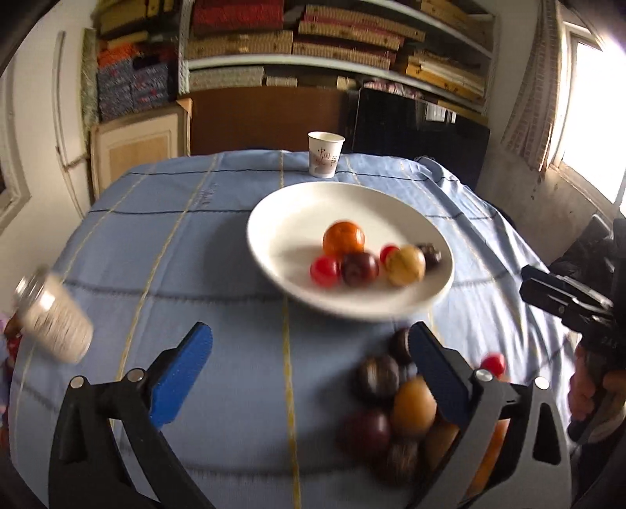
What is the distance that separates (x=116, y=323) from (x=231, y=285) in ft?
0.455

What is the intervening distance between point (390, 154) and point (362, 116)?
27.3 centimetres

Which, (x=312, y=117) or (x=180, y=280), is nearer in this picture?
(x=180, y=280)

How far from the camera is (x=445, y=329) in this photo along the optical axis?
22.6 cm

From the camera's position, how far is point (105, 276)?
0.729 ft

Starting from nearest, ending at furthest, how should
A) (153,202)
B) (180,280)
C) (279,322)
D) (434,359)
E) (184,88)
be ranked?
(434,359), (279,322), (180,280), (153,202), (184,88)

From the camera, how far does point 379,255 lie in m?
0.275

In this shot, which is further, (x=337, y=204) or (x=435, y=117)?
(x=435, y=117)

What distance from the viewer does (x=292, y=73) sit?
1.026m

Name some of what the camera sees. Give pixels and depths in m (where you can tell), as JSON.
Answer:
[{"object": "dark plum", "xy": [359, 268], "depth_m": 0.229}, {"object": "red fruit", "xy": [325, 270], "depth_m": 0.232}, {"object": "tan fruit", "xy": [405, 264], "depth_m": 0.233}, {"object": "paper cup", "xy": [325, 154], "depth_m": 0.434}, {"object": "white plate", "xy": [274, 219], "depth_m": 0.307}, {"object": "pale can", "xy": [51, 317]}]

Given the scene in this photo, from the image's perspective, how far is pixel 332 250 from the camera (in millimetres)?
259

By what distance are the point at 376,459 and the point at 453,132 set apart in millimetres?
1585

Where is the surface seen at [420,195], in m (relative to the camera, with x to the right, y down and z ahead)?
(0.238, -0.135, 0.469)

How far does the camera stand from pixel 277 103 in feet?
3.378

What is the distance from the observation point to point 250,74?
3.111 feet

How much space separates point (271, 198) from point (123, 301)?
0.230m

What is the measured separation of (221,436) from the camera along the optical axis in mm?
135

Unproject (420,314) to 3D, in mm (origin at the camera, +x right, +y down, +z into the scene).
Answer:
(121, 61, 239)
